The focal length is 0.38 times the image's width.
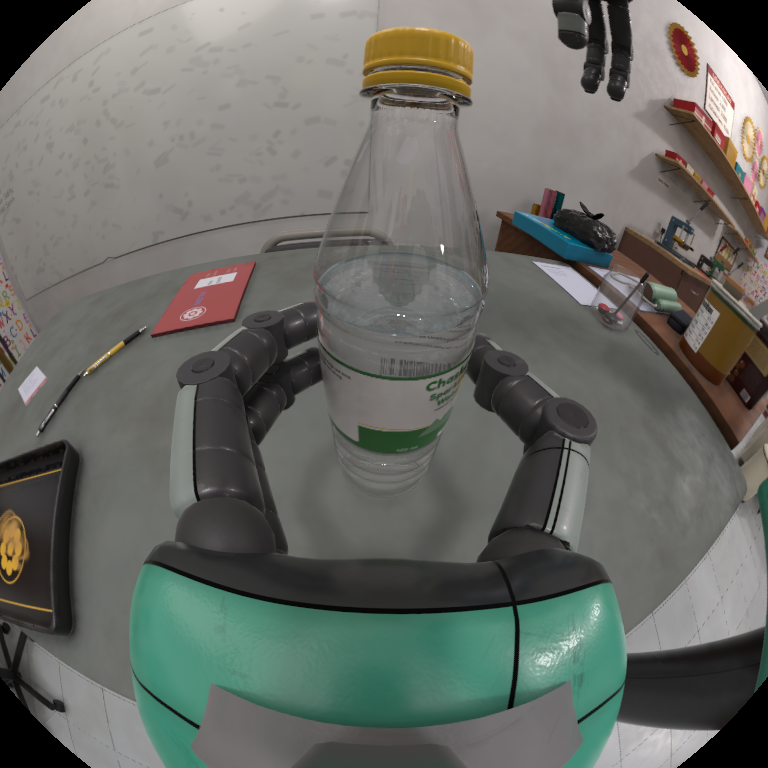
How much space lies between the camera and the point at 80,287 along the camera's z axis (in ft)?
3.148

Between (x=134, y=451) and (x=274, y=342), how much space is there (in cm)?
27.1

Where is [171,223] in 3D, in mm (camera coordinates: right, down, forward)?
(-982, -741, 947)

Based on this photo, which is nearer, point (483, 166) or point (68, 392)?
point (68, 392)

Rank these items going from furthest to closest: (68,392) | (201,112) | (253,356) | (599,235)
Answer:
(201,112)
(599,235)
(68,392)
(253,356)

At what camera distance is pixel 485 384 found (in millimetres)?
104

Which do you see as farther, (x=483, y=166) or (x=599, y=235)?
(x=483, y=166)

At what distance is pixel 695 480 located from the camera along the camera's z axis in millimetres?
212

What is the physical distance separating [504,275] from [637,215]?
1813 millimetres

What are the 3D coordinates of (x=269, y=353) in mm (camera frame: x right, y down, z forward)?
(-39, -10, 94)

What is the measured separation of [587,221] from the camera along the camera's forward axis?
588 millimetres

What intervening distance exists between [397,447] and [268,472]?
15.4 cm

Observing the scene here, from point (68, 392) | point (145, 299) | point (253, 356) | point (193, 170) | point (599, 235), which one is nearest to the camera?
point (253, 356)

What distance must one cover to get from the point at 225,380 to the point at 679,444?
1.653 ft

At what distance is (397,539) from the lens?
0.197m

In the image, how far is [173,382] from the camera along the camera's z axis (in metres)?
0.291

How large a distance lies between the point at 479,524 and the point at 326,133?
132.0 centimetres

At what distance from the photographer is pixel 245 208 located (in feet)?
3.312

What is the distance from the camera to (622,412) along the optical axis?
292 millimetres

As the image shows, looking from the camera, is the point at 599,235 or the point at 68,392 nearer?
the point at 68,392

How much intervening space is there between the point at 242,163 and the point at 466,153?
0.962 m

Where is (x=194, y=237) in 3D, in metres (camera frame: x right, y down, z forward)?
(-0.885, -0.684, 1.038)

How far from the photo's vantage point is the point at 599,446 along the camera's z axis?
257mm
